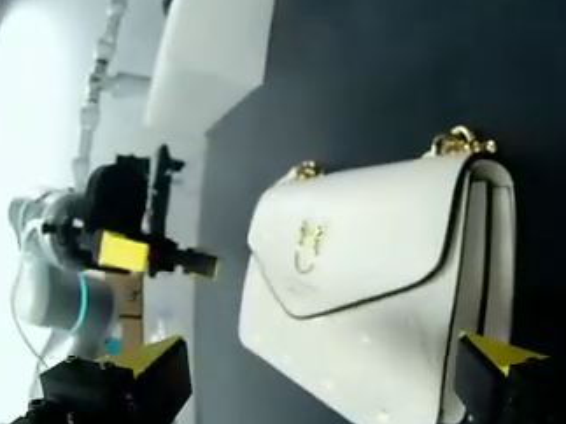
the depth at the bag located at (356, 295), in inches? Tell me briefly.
6.8 inches.
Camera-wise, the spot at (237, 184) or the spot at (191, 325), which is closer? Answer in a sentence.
That would be the spot at (237, 184).
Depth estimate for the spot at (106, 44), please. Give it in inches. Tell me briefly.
Around 72.8 inches.
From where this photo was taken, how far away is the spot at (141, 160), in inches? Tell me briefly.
Around 79.0 inches.
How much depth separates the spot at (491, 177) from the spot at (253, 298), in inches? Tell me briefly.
by 5.3 inches
